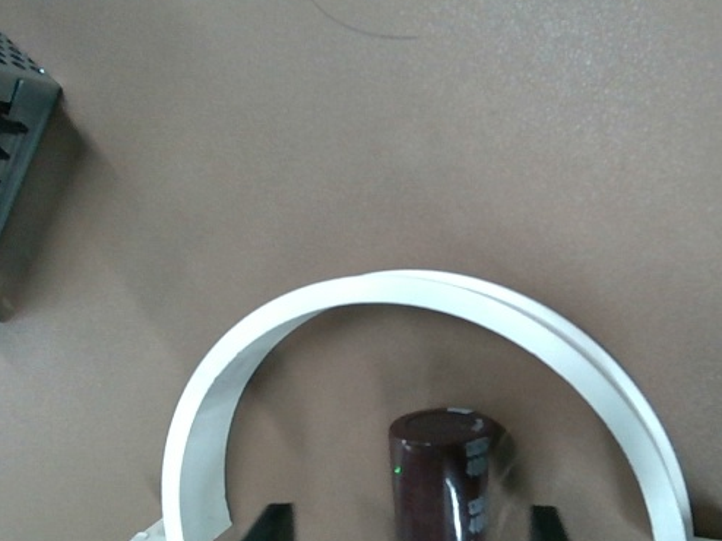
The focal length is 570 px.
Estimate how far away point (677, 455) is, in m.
0.156
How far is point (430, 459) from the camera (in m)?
0.144
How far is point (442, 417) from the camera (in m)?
0.165
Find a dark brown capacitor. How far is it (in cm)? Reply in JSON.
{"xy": [446, 521], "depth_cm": 14.6}
